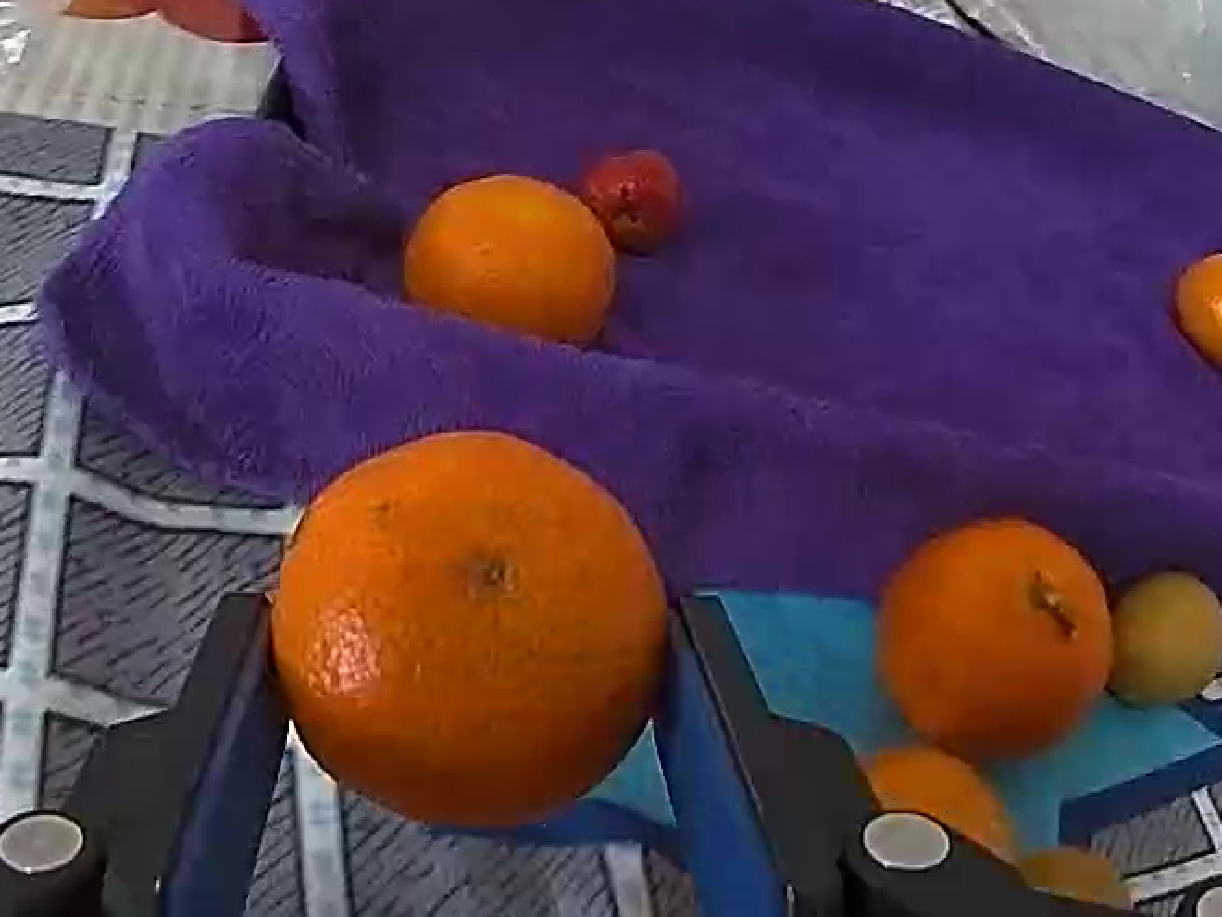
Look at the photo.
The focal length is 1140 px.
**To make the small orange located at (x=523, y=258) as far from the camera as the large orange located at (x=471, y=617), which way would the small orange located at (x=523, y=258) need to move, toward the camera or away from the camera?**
toward the camera

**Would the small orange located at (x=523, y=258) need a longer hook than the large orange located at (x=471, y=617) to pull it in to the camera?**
yes

